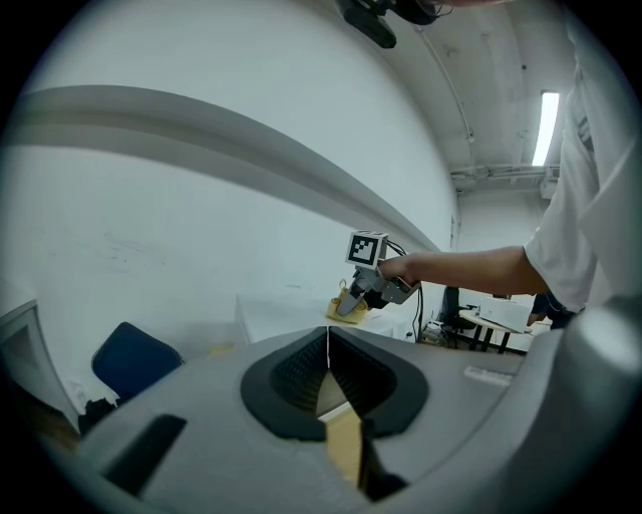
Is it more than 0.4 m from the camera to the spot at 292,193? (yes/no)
Yes.
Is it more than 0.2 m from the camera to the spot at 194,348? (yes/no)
Yes.
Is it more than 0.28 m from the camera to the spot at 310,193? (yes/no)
Yes.
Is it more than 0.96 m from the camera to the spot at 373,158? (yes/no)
No.
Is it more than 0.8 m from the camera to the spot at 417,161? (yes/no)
Yes.
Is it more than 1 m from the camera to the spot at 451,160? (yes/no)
Yes.
